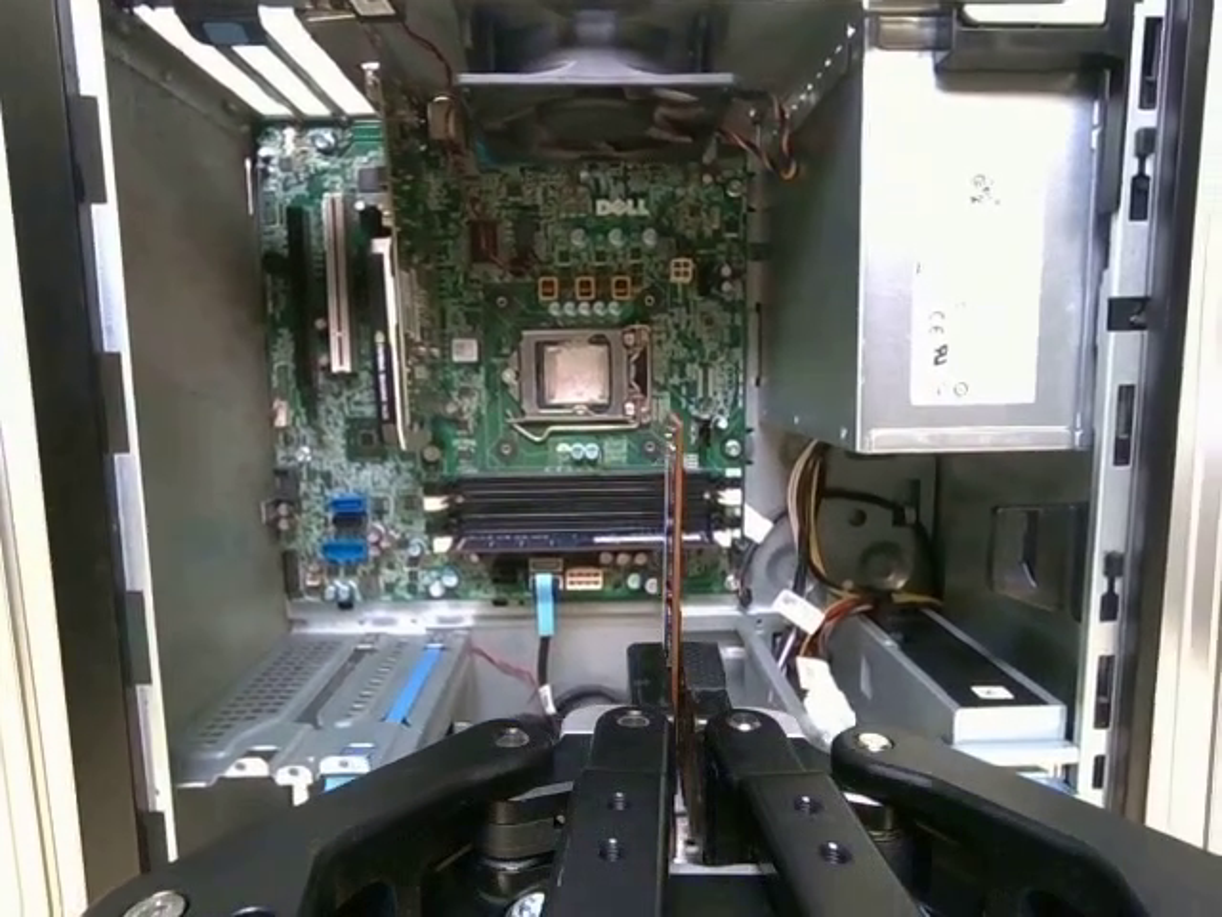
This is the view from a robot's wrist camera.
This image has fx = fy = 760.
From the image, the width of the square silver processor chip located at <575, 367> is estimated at 35 mm.
